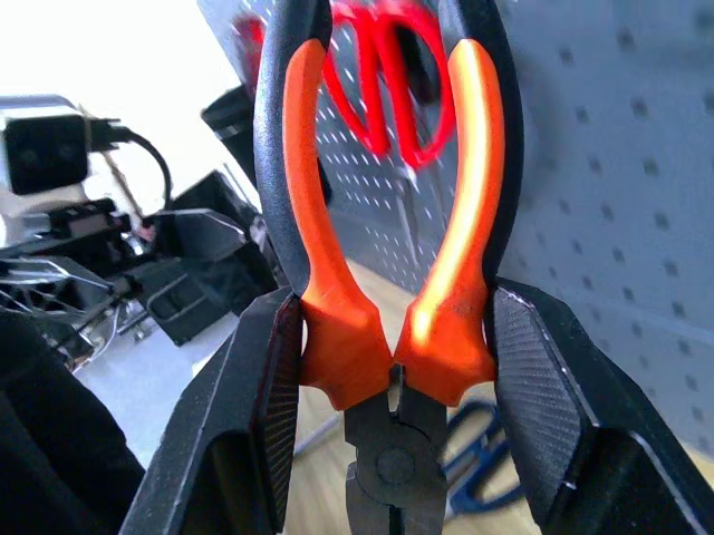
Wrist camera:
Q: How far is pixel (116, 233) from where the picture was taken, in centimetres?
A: Approximately 25.6 centimetres.
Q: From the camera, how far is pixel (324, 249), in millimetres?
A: I'd say 87 millimetres.
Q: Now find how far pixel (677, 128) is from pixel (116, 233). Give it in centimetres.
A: roughly 28.2 centimetres
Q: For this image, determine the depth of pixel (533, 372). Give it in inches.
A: Around 2.9 inches.
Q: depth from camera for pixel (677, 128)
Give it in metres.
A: About 0.172 metres.
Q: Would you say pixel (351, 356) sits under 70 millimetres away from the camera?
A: no
